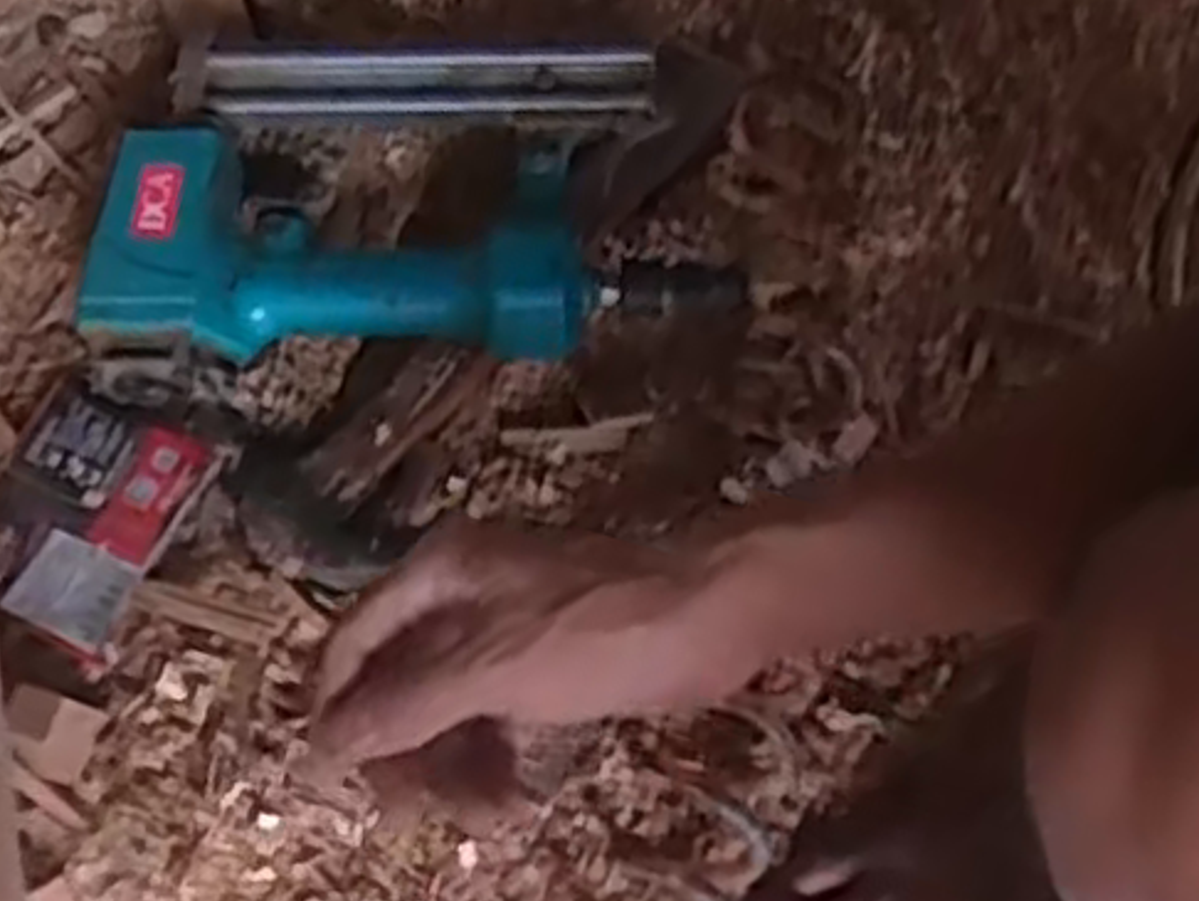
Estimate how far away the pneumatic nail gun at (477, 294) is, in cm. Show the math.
Opposite edges: (76, 286), (735, 286)
True size ≈ 27.3 cm
Size in the image = 735 − 76 = 659 px
Focal length ≈ 1540 px
Depth = focal length × true size / size in the image = 1540 × 27.3 / 659 = 63.8 cm
